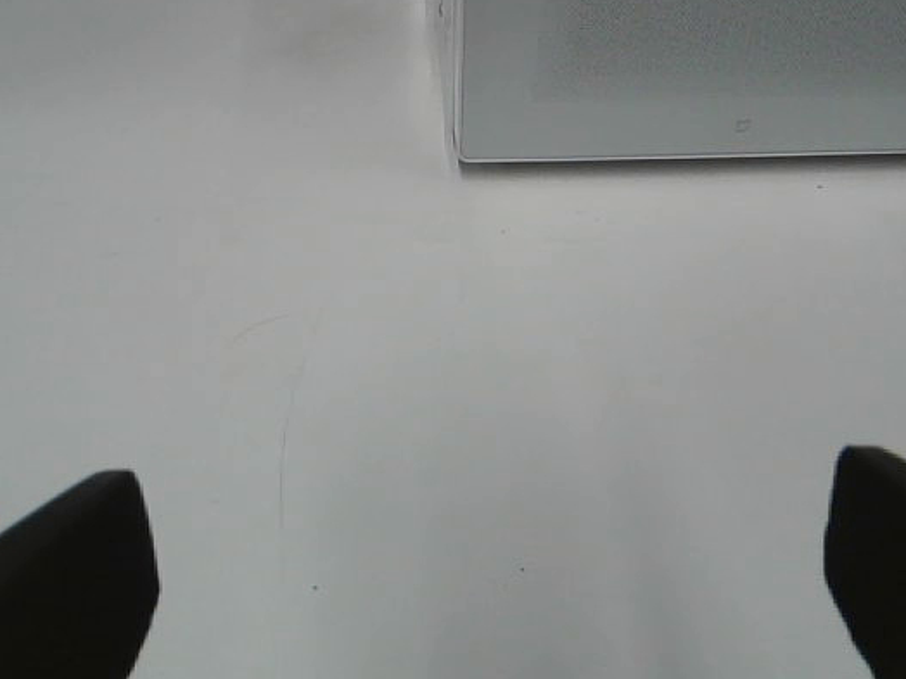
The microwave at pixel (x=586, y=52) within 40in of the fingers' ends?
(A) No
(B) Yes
(B)
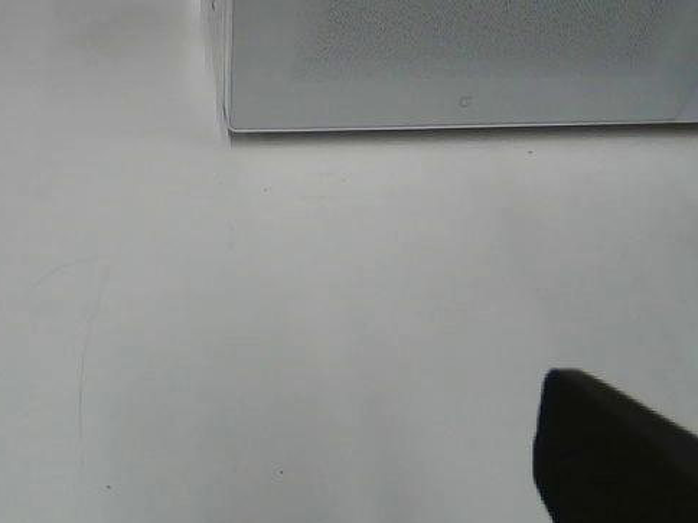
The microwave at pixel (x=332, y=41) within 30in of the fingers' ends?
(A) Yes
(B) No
(A)
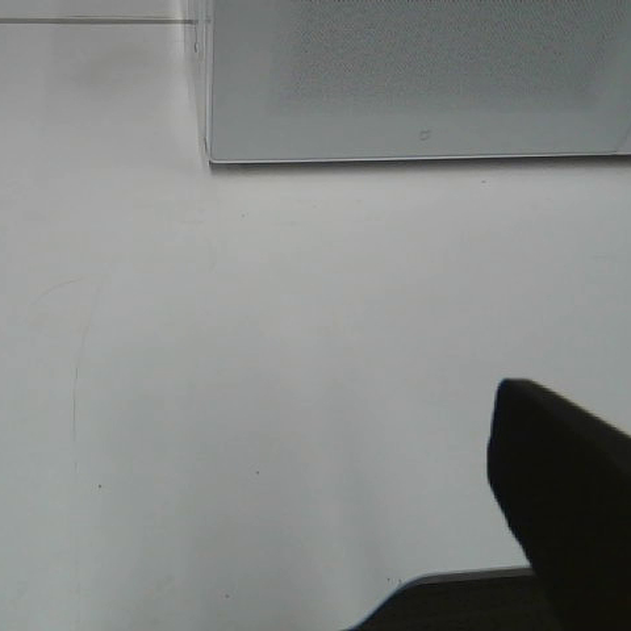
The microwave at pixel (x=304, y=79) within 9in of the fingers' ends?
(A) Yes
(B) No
(B)
